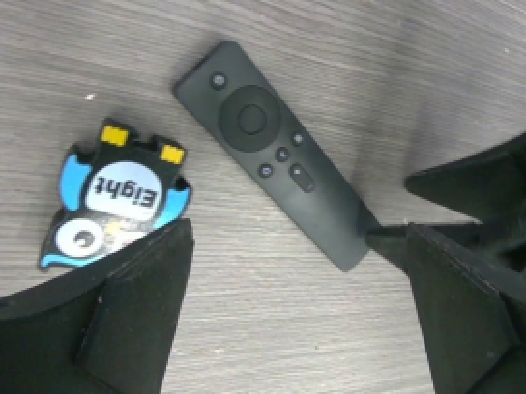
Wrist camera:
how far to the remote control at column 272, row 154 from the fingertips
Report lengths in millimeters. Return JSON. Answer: {"estimate_mm": 64}
